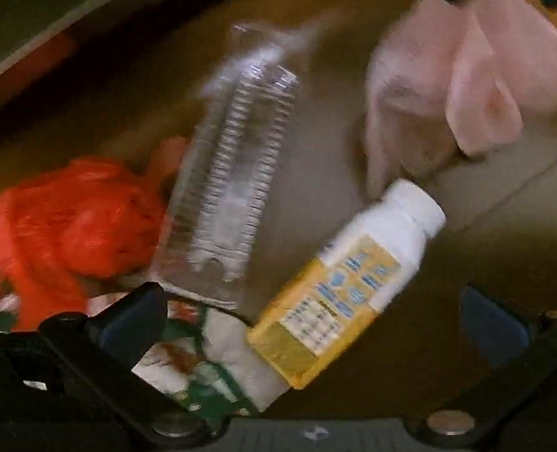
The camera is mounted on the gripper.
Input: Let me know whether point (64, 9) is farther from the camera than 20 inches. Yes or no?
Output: no
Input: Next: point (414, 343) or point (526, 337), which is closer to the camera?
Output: Point (526, 337), it seems.
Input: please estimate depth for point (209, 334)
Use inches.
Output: Looks like 11.5 inches.
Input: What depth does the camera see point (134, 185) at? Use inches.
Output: It's about 11.1 inches away.
